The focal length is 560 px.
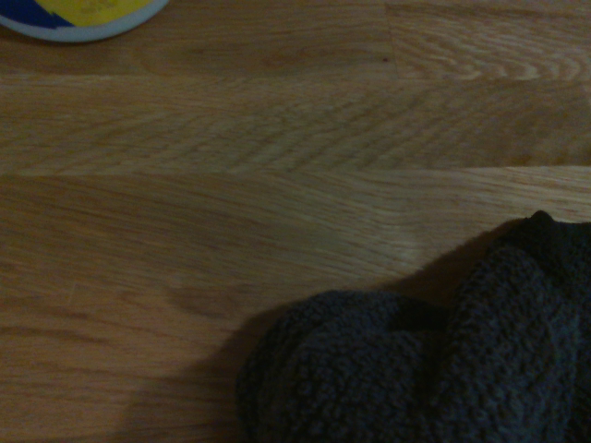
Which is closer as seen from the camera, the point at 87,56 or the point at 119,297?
the point at 119,297

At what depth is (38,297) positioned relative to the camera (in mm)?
201

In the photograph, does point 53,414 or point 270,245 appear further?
point 270,245

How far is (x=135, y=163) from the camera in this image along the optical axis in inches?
8.95

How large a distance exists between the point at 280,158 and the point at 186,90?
0.05 meters

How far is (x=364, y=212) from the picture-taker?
233 millimetres

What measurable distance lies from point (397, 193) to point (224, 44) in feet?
0.34

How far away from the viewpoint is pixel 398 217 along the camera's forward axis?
234 millimetres

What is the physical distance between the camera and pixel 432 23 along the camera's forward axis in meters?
0.28

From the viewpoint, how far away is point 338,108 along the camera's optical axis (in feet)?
0.83

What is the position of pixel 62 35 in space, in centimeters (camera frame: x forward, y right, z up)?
(23.8, -9.9, 7.6)

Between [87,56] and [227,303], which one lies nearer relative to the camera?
[227,303]

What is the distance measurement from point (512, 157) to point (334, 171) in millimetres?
83

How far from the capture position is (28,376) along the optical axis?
7.49 inches

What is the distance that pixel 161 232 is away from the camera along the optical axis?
0.22 meters

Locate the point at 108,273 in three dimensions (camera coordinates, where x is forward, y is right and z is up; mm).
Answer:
(208, -70, -21)

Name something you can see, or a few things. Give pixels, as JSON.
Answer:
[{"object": "fuzzy cloth", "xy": [416, 369]}]

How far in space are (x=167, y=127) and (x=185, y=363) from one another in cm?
9.8
